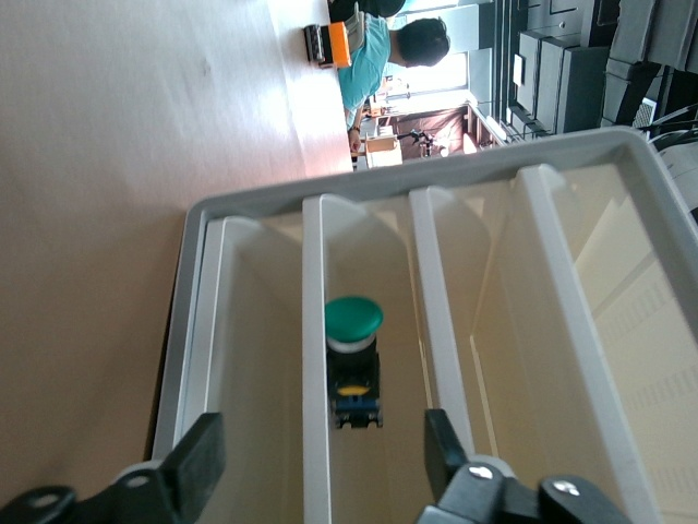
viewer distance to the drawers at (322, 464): 19.6 cm
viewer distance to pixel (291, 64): 65.3 cm
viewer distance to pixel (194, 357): 23.3 cm
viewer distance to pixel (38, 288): 15.8 cm
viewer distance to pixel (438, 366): 21.0 cm
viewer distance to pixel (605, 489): 17.7 cm
